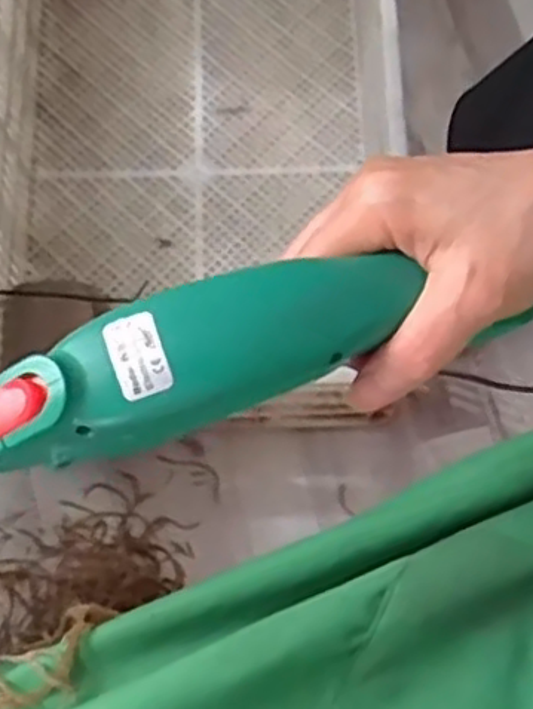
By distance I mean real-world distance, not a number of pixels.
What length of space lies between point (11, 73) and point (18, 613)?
1.854 feet

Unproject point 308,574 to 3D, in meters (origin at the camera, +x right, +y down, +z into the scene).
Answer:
(0.020, 0.104, 0.434)

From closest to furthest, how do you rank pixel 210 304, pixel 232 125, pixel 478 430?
pixel 210 304 < pixel 478 430 < pixel 232 125

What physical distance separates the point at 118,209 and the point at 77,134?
0.374ft

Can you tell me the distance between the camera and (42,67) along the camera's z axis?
1.116 metres

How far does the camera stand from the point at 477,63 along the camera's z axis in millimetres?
1123

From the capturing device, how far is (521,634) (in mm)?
417

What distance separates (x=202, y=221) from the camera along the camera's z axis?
103.7 cm

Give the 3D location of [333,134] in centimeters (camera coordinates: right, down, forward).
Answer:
(8.0, -26.3, 107.4)

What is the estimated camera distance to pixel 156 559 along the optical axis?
92.6cm

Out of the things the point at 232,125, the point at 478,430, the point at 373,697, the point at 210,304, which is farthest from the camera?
the point at 232,125

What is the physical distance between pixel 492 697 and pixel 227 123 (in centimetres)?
81.2

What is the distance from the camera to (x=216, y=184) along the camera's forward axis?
41.47 inches

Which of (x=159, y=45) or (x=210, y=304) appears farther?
(x=159, y=45)

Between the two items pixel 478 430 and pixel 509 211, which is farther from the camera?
pixel 478 430

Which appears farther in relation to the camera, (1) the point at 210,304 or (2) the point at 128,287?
(2) the point at 128,287

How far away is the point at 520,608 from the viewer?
41.9 centimetres

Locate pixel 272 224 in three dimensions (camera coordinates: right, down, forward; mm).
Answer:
(7, -150, 1045)

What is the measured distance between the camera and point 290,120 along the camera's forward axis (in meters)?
1.082

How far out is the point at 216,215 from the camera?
3.415 feet

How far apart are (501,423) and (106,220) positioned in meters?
0.497

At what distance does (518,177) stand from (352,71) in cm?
83.5
